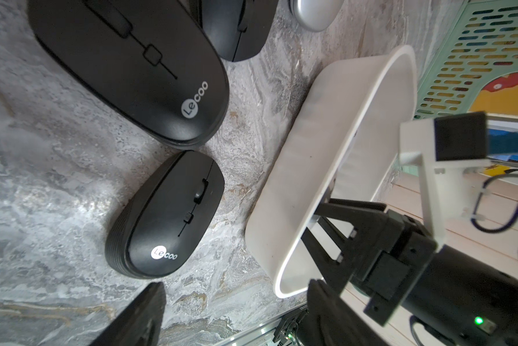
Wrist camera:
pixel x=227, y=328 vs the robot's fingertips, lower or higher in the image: lower
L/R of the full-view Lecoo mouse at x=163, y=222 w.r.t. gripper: left
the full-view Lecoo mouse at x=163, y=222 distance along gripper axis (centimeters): 4
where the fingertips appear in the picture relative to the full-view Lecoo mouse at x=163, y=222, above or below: below
